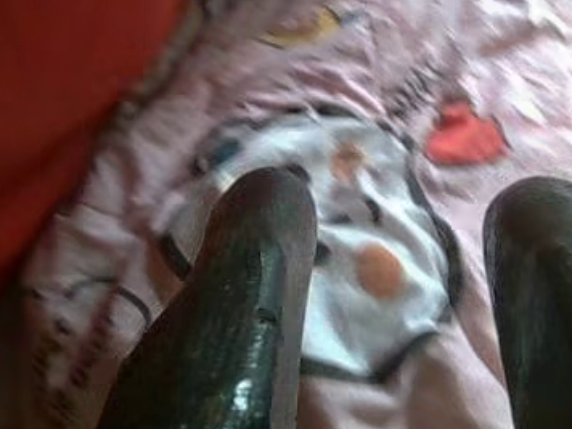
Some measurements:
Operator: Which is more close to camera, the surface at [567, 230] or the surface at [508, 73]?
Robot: the surface at [567, 230]
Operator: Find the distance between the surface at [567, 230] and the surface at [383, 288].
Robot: 22.6 cm
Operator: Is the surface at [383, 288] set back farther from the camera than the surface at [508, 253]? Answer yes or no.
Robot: yes
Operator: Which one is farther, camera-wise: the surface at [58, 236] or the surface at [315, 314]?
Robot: the surface at [58, 236]
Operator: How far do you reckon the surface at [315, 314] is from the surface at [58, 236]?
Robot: 15.8 cm
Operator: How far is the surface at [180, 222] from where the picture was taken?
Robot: 33.2 cm
